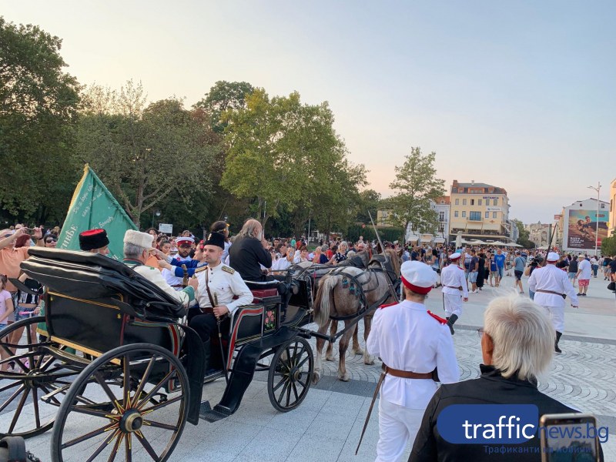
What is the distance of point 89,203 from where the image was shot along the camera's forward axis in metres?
5.20

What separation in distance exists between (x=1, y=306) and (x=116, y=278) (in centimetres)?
367

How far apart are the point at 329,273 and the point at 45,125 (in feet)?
77.0

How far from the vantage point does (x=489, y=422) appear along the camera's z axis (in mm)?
1641

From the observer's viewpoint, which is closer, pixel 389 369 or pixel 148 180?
pixel 389 369

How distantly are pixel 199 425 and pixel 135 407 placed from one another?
4.65ft

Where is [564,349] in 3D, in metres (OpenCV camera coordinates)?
(5.11, 2.38, 9.16)

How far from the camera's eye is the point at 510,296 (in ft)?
6.94

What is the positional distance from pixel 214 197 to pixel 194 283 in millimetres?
39321

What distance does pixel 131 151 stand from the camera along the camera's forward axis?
27969 mm

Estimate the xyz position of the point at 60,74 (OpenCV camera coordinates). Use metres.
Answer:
(-13.66, -8.65, 25.31)

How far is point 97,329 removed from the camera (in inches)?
143

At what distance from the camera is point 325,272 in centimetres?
716

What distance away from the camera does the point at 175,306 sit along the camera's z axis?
145 inches

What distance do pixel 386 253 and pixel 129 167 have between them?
23359 millimetres

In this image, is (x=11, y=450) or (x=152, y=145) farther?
(x=152, y=145)

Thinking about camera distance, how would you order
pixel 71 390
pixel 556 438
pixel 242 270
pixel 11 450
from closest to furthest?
1. pixel 556 438
2. pixel 11 450
3. pixel 71 390
4. pixel 242 270

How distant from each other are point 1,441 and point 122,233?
3.99 m

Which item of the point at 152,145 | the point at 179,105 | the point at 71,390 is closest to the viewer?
the point at 71,390

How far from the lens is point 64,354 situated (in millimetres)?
3779

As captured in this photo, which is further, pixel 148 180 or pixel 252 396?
pixel 148 180

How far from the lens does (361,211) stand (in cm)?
5819

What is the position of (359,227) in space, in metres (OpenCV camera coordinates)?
(7.94, -0.53, 70.06)
